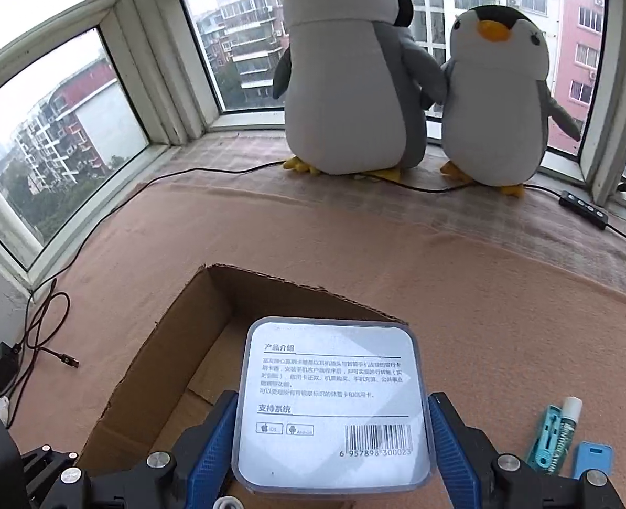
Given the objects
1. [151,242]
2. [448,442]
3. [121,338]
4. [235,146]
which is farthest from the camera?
[235,146]

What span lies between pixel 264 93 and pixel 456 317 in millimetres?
512

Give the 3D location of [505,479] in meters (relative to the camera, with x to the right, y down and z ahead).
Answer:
(0.047, 0.052, 0.054)

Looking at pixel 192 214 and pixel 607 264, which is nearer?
pixel 607 264

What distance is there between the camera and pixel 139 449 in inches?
7.70

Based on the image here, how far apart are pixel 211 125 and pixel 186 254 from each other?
364 millimetres

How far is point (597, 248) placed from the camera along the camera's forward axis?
0.838 feet

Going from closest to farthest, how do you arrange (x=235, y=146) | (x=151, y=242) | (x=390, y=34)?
(x=390, y=34) → (x=151, y=242) → (x=235, y=146)

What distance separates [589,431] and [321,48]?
41.9 centimetres

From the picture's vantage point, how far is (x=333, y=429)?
0.299 feet

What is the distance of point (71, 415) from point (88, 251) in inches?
10.93

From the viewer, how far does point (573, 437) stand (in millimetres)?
148

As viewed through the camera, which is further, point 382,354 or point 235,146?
point 235,146

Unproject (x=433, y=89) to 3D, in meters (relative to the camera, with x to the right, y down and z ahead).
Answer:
(0.122, -0.180, 0.297)

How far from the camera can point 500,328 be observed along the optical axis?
223mm

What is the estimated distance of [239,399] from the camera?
9.8 centimetres

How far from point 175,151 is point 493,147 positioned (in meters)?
0.563

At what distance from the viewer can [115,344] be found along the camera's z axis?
291mm

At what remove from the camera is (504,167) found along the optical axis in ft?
0.997

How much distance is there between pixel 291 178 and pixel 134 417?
33.2cm

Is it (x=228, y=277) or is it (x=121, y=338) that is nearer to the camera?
(x=228, y=277)

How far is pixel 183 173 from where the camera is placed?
51.1 centimetres

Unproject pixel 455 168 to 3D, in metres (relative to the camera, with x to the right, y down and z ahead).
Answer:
(0.170, -0.110, 0.359)
